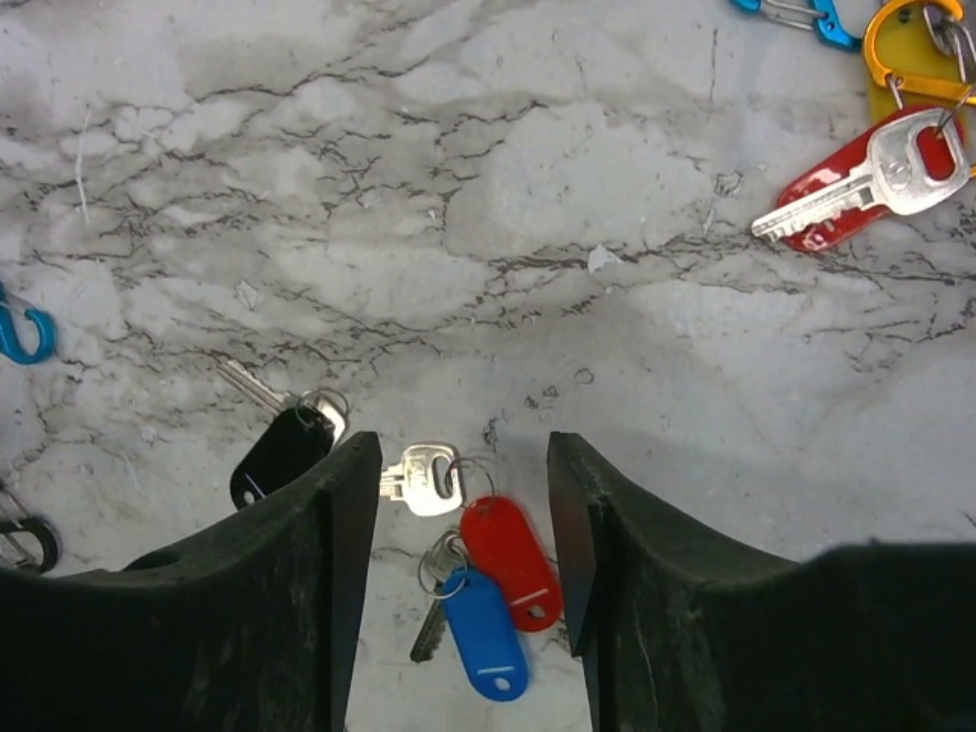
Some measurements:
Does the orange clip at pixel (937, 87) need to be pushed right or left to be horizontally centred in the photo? left
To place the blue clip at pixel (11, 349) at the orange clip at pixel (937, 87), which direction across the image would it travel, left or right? right
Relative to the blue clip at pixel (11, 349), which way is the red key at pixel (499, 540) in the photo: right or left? right
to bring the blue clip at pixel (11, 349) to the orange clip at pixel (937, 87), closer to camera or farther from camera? closer
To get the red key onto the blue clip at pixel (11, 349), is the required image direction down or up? up
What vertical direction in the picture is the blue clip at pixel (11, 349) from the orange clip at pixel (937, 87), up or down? down
